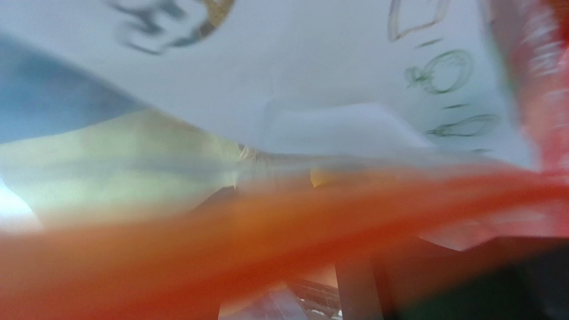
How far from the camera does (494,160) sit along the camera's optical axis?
0.576ft

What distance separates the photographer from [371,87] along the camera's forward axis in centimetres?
16.4

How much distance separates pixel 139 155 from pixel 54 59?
0.234 feet

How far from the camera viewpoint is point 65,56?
16.3 centimetres

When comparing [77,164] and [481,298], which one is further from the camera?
[77,164]

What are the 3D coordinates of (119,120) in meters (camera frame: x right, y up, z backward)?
(-0.103, 0.024, -0.182)

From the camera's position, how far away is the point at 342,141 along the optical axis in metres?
0.175

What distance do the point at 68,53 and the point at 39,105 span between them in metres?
0.039

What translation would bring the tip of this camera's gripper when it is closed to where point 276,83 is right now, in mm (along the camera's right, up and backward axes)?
(-2, 60, -16)

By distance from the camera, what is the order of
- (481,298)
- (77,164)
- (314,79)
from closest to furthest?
(481,298) < (314,79) < (77,164)

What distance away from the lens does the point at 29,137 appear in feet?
0.593

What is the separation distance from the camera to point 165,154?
0.192 m

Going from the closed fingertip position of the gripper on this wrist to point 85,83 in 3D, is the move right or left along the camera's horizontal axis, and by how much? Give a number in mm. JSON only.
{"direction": "left", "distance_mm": 117}

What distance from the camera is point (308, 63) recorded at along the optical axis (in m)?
0.159

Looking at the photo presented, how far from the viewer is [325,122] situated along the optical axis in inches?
6.72

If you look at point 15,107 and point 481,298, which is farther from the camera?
point 15,107

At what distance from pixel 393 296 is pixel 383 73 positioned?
0.432 feet

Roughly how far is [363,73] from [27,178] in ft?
0.744

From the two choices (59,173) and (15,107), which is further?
(59,173)

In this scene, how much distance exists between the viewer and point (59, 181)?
193 millimetres

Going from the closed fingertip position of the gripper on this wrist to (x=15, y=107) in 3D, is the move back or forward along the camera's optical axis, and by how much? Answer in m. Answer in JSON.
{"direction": "forward", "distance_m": 0.022}

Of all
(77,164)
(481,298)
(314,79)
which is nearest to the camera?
(481,298)

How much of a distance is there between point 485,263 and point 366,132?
140mm

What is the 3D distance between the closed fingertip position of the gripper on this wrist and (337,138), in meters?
0.052

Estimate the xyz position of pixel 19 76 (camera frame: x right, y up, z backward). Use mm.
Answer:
(-151, 47, -164)

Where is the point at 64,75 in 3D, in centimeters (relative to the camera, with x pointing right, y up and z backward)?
(-12.8, 4.9, -16.8)

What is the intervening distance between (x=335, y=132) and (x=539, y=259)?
0.143 m
